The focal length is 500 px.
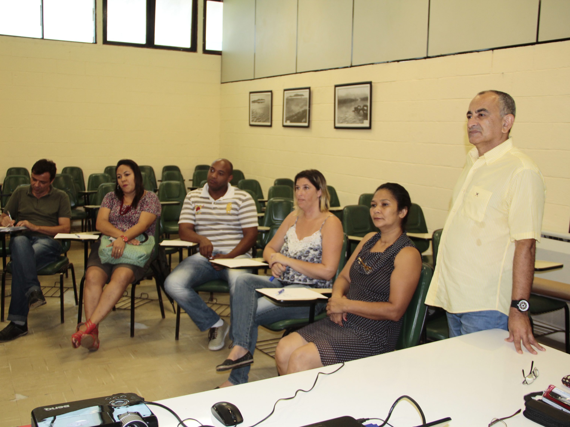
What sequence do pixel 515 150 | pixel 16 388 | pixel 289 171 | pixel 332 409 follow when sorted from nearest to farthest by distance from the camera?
pixel 332 409 → pixel 515 150 → pixel 16 388 → pixel 289 171

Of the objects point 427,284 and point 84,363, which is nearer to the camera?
point 427,284

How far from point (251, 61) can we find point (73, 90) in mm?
2830

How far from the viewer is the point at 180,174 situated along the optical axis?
26.2 feet

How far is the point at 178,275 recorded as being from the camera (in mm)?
3365

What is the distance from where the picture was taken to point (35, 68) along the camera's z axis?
295 inches

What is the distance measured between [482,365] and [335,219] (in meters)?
1.39

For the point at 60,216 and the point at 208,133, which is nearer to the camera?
the point at 60,216

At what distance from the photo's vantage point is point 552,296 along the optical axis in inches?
117

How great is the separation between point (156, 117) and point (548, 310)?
692cm

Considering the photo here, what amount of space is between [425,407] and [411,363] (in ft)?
0.92

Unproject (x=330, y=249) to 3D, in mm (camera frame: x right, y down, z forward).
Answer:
(256, 204, 2838)

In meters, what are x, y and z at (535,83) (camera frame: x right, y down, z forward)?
(1.91, -0.99, 3.89)

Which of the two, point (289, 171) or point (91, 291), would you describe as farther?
point (289, 171)

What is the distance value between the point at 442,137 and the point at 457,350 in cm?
325

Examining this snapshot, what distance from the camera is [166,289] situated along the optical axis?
3.39 m

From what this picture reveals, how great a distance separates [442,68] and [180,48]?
5247mm

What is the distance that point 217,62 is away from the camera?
889 cm

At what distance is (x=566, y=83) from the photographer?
3683 mm

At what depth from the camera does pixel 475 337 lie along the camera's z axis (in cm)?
190

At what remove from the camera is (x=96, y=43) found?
25.8 feet

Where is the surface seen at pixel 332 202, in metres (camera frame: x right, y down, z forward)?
(0.54, -0.12, 5.79)

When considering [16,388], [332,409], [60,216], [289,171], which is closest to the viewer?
[332,409]
